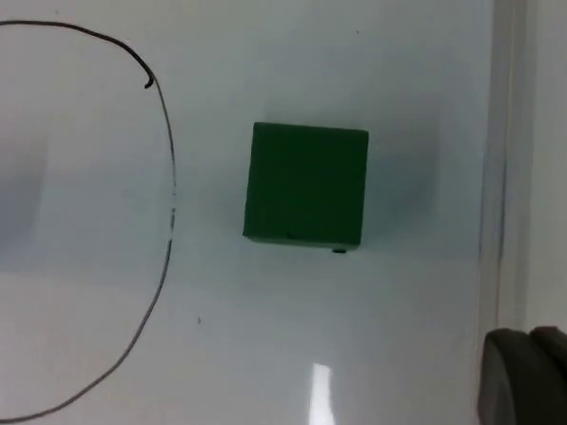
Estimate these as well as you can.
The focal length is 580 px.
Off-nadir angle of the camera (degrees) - 10°
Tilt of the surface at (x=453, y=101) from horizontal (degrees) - 0°
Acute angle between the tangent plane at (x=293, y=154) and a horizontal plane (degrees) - 1°
